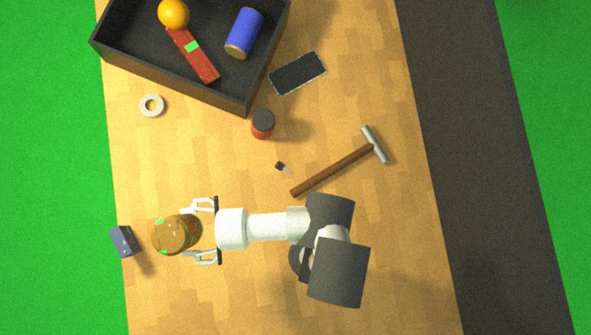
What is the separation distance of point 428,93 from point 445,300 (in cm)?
54.6

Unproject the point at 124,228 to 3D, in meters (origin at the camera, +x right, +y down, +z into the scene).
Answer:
(-0.404, 0.143, 0.950)

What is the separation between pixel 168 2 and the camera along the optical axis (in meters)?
0.986

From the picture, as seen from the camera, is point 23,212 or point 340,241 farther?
point 23,212

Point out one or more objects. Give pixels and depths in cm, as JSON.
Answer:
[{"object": "hammer", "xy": [344, 162], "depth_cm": 106.9}, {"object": "jar", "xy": [262, 124], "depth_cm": 97.9}, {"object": "box", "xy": [195, 56], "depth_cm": 105.2}]

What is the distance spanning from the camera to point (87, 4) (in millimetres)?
1975

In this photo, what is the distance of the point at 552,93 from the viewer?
2.188 metres

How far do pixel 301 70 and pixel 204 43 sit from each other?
0.273 m

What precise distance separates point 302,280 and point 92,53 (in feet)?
5.516

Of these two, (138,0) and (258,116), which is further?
(138,0)

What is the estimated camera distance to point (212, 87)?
1081mm

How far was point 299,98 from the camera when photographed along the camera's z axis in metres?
1.107

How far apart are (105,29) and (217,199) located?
55.6 centimetres

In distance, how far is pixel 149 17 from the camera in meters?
1.089

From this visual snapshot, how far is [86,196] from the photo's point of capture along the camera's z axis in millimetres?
1845

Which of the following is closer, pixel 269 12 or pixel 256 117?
pixel 256 117

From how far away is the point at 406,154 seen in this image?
111.8 cm

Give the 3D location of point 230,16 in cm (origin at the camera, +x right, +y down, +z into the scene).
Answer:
(-18.0, -41.8, 111.6)
